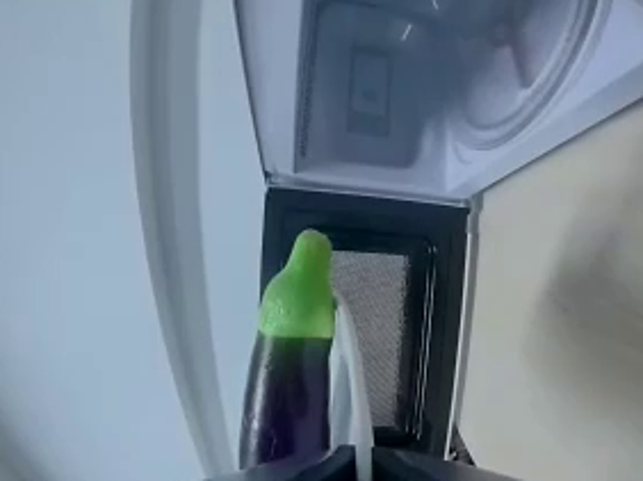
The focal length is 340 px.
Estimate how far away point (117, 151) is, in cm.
87.6
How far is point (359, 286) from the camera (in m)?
0.397
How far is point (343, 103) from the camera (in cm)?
38.4
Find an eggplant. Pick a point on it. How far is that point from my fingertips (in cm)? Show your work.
Where the fingertips would meet: at (342, 442), depth ≈ 10.7 cm
Eggplant: at (283, 413), depth ≈ 12.2 cm
Forward = object depth − fingertip depth = 12.2 − 10.7 = 1.5 cm
Right of the fingertips ≈ -2.3 cm
Down from the fingertips ≈ -0.3 cm
Total distance = √(forward² + right² + down²) = √(1.5² + (-2.3)² + (-0.3)²) = 2.8 cm
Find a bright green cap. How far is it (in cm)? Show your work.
Position in the image: (299, 292)
Edge pixels: (296, 242), (296, 336)
Size in the image = 336 − 242 = 94 px
True size ≈ 3.4 cm
Depth = focal length × true size ÷ size in the image = 340 × 3.4 ÷ 94 = 12.3 cm
